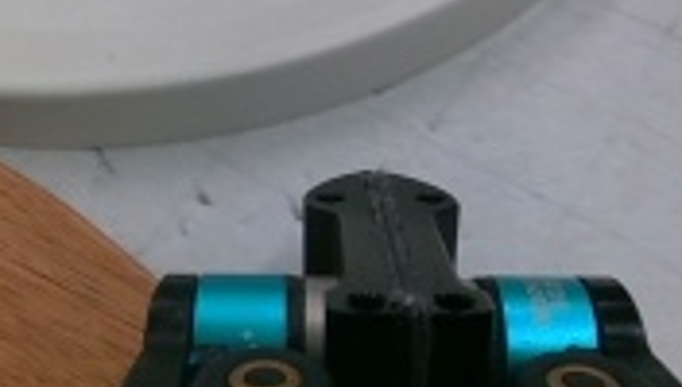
[INFO] farther from lens, the point at (342, 71) or the point at (102, 377): the point at (342, 71)
[INFO] the point at (459, 29) → the point at (184, 268) length: 2 inches
[INFO] Distance (the point at (342, 71), the point at (102, 377)): 2 inches
[INFO] lens-to-point at (416, 48) distance: 5 inches
[INFO] range to the point at (184, 268): 4 inches
